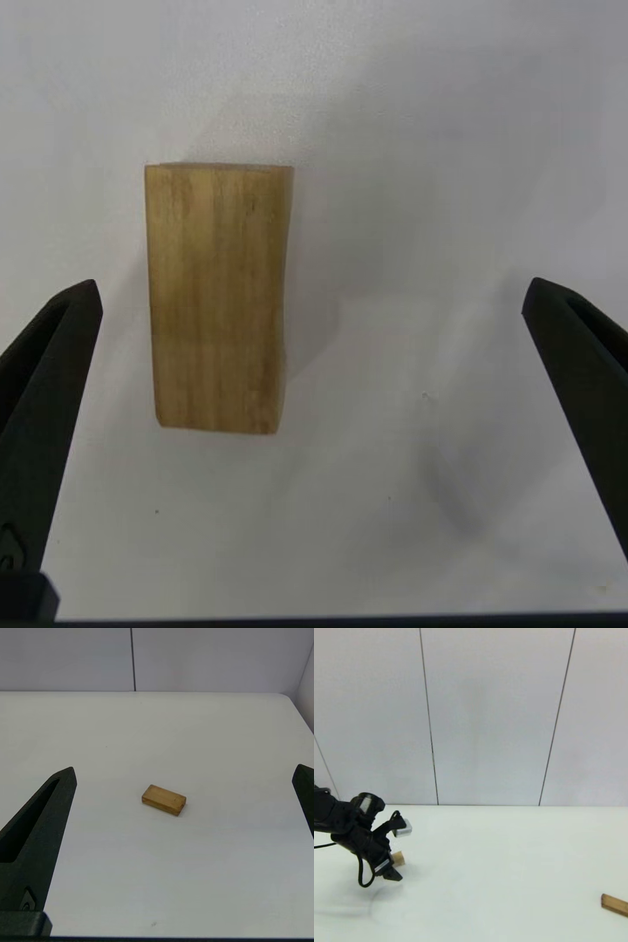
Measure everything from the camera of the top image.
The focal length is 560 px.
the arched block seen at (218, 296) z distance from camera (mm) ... 122
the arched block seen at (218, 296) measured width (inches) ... 1.2
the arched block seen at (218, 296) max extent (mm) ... 60
